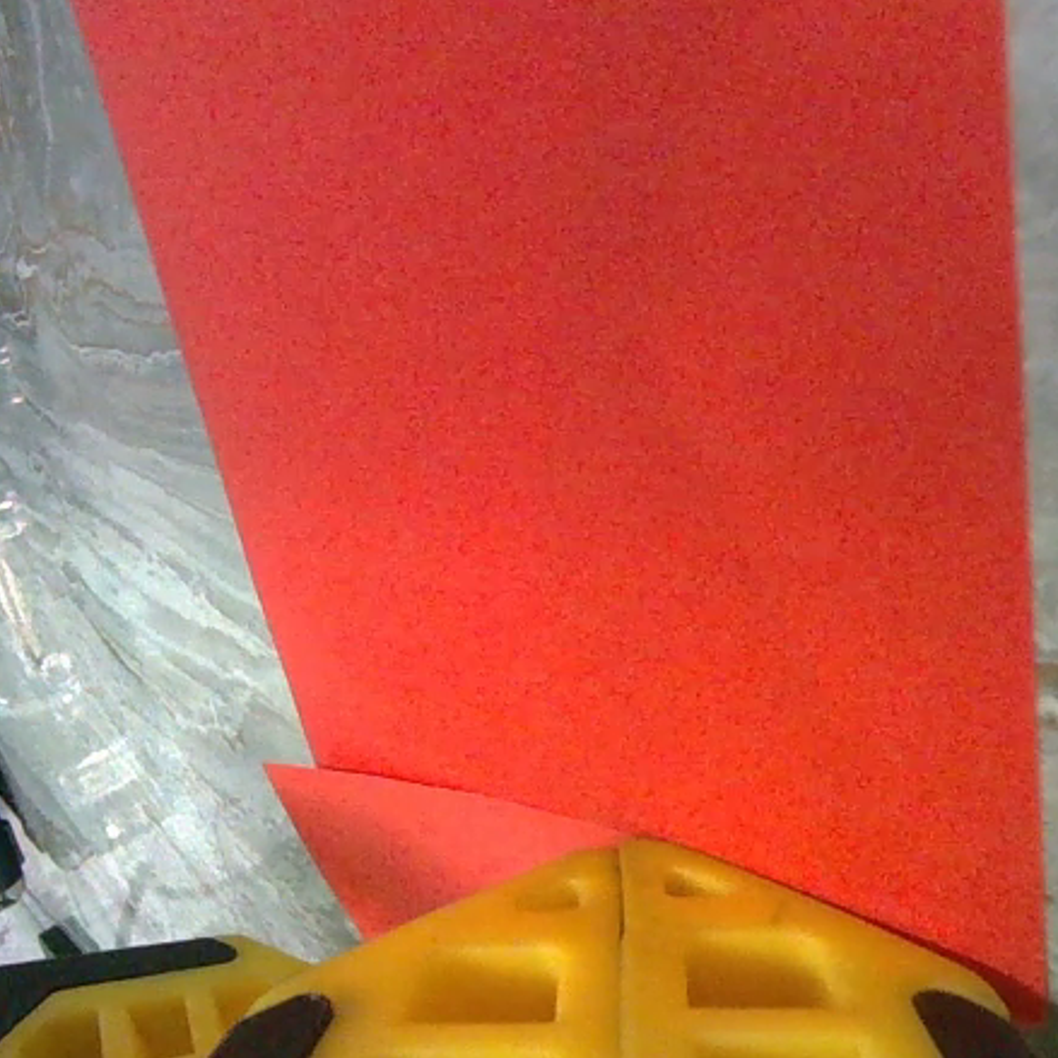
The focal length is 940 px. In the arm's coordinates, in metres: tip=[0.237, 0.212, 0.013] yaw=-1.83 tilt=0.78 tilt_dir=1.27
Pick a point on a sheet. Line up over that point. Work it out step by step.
Sheet: pixel (562, 365)
Where the gripper would land: (636, 880)
Error right in the picture ≈ -0.006 m
Error up in the picture ≈ 0.052 m
Picture right, in the arm's axes = (cos(yaw), sin(yaw)) = (cos(-1.83), sin(-1.83)) = (-0.256, -0.967)
Picture up, in the arm's axes = (-sin(yaw), cos(yaw)) = (0.967, -0.256)
Move = error right * picture right + error up * picture up = -0.006 * (-0.256, -0.967) + 0.052 * (0.967, -0.256) = (0.052, -0.008) m
Goal = tip + move = (0.237, 0.212) + (0.052, -0.008) = (0.289, 0.204) m
Length of the move = sqrt(0.052^2 + (-0.008)^2) = 0.053 m
Already lined up (within 0.02 m)? 0.053 >= 0.02, so no
